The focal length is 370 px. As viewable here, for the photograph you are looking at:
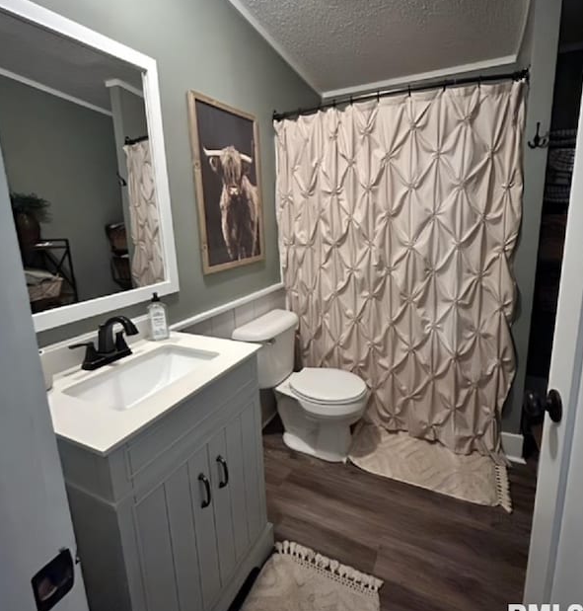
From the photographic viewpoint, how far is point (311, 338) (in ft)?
8.02

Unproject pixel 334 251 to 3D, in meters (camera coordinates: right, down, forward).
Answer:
(0.26, -0.32, 2.23)

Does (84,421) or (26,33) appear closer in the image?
(84,421)

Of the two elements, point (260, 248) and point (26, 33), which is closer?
point (26, 33)

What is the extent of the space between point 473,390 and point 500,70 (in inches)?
76.7

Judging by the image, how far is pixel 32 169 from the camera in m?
1.16

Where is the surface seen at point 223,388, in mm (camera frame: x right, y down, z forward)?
(-221, 271, 1215)

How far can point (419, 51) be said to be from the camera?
2175 mm

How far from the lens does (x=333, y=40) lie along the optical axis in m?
2.09

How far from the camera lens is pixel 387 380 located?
7.36 ft

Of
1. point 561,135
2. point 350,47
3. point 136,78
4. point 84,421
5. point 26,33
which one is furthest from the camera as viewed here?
point 350,47

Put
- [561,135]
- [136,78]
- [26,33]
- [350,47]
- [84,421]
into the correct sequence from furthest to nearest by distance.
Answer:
1. [350,47]
2. [561,135]
3. [136,78]
4. [26,33]
5. [84,421]

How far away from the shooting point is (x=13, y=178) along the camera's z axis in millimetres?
1104

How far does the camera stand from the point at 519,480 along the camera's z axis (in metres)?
1.88

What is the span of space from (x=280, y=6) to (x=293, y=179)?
32.5 inches

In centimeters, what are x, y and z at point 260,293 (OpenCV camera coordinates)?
(-18, -7, 224)

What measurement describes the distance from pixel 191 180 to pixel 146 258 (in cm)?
44

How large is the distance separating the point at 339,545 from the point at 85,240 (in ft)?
5.16

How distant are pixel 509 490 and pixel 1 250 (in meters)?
2.21

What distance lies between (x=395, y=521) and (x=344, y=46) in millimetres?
2510

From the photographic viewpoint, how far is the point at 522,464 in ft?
6.52

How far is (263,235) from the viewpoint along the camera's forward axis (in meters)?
2.26

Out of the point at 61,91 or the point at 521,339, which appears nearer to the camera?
the point at 61,91
